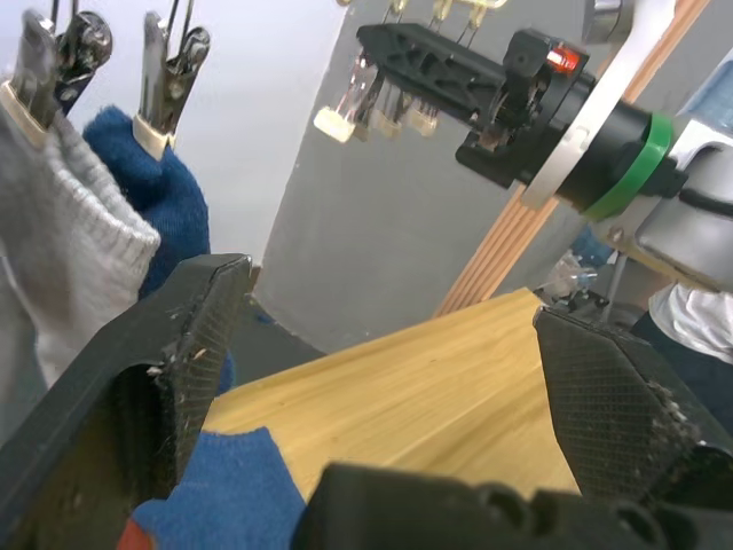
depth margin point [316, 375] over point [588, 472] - 32.4 cm
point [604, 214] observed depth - 19.4 cm
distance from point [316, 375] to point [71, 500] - 35.0 cm
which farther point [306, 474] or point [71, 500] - point [306, 474]
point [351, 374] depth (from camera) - 41.3 cm
